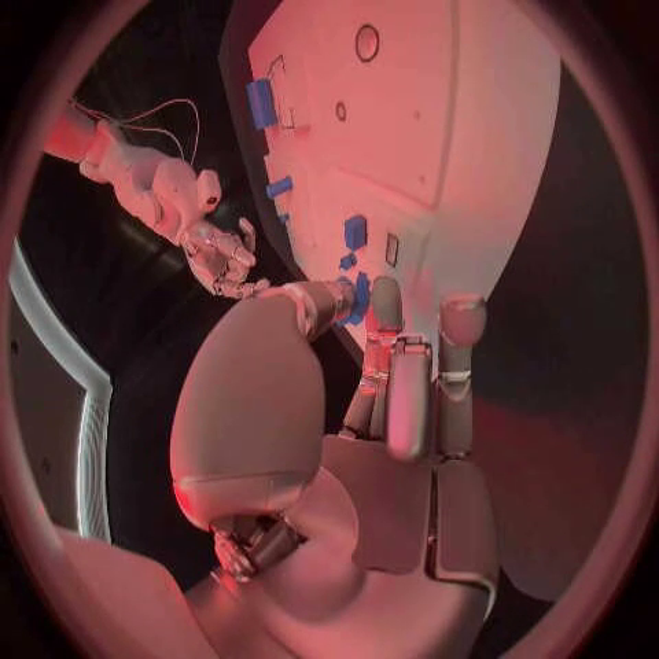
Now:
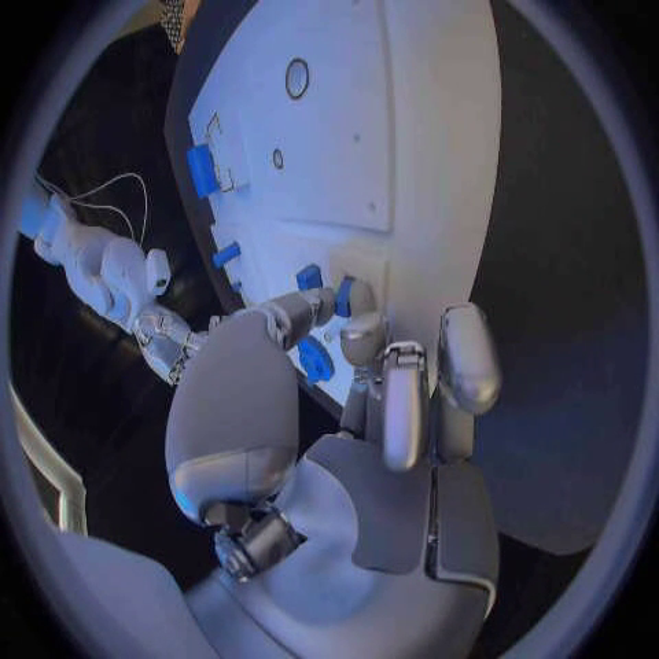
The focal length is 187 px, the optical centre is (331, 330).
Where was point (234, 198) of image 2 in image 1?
[292, 136]
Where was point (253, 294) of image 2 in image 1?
[299, 229]
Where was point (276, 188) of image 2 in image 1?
[336, 138]
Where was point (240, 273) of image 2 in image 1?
[290, 207]
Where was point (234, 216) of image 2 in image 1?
[290, 152]
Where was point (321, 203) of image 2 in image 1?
[377, 164]
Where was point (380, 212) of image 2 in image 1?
[429, 186]
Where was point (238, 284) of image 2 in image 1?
[285, 217]
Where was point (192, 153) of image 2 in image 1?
[251, 86]
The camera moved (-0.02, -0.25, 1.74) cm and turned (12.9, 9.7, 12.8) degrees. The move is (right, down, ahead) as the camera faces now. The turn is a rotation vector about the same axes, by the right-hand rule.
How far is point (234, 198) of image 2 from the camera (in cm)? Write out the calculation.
Match in image 1: (292, 136)
Lens distortion: too large to triangulate
Depth by eye ≈ 19.2 cm
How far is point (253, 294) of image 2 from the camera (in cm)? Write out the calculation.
Match in image 1: (299, 229)
Lens distortion: too large to triangulate
Depth by eye ≈ 27.5 cm
